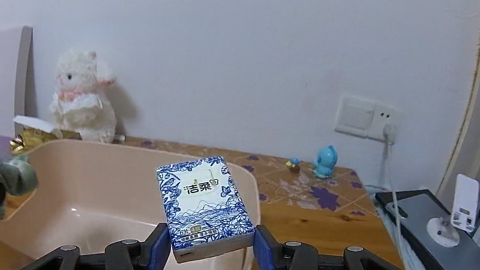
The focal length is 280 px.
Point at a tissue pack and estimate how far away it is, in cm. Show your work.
Pixel: (207, 215)
Opposite edges: (166, 215), (241, 199)
Span in pixels = √((241 − 166)² + (215 − 199)²) = 77 px
Real span ≈ 4.0 cm
Distance from the camera = focal length × real span ÷ span in pixels = 280 × 4.0 ÷ 77 = 14.5 cm
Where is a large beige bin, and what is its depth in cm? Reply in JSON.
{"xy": [96, 197], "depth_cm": 39.6}
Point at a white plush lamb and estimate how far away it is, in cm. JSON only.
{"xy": [81, 108], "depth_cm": 52.1}
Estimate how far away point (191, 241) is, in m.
0.13
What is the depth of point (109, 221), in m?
0.40
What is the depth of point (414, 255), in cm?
45.6
